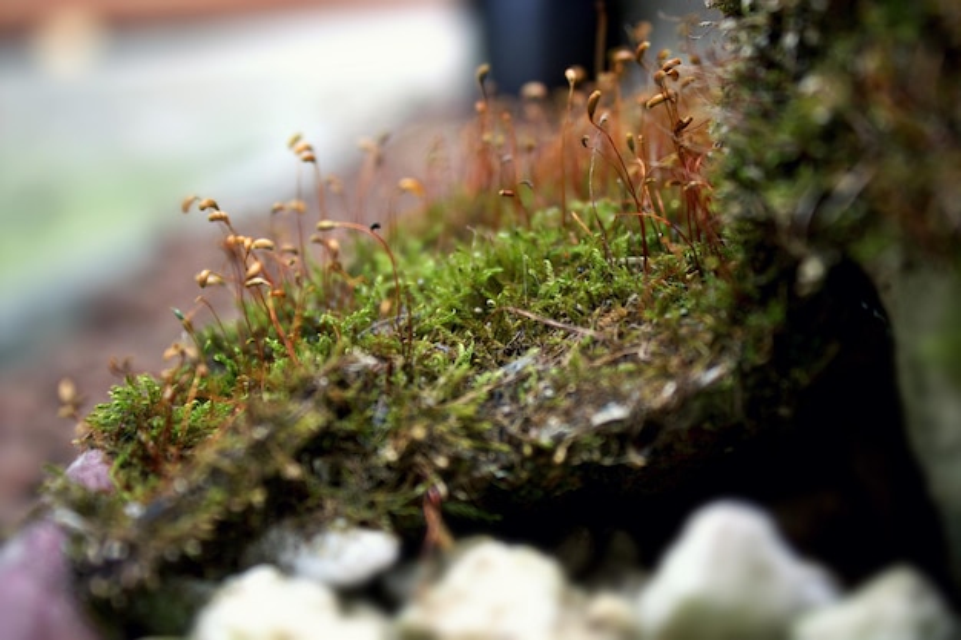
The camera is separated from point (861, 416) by 14.5 centimeters.
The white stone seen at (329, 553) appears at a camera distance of 15.0 centimeters.
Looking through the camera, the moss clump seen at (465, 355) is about 16.6 centimeters away.
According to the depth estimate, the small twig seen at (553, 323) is 16.7 centimeters from the camera.
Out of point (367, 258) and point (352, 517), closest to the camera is point (352, 517).
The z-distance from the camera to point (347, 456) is 15.5 centimeters.
